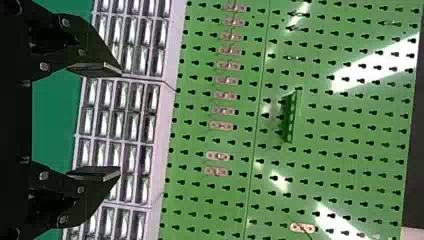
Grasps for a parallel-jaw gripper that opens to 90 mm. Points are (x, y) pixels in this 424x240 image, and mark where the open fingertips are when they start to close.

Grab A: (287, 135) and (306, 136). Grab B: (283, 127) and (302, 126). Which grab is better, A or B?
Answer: B

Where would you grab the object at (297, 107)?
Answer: [[284, 113], [303, 116]]

